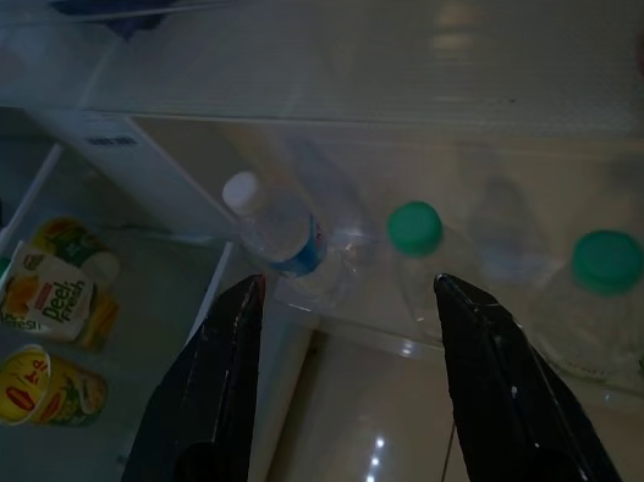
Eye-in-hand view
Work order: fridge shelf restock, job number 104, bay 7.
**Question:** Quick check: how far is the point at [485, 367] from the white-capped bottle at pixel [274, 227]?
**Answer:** 30.7 cm

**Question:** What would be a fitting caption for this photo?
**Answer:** Dark gripper fingers reach towards clear bottles on a dimly lit fridge shelf.

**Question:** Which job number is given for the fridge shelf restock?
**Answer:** The job number is 104.

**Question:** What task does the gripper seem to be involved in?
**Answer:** It seems to be reaching for or placing a bottle in a fridge.

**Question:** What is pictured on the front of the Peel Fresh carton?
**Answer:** Orange-coloured fruit

